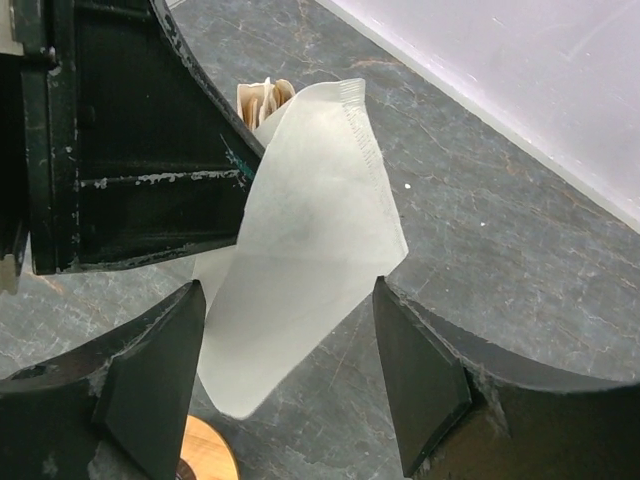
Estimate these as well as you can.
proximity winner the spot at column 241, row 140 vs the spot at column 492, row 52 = spot at column 241, row 140
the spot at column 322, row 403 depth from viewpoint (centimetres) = 43.0
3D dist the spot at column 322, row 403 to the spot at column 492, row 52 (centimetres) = 46.2
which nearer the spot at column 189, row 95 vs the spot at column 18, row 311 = spot at column 189, row 95
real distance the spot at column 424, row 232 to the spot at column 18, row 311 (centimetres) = 46.5
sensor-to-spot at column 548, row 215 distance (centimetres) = 52.9
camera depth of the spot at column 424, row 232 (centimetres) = 51.2
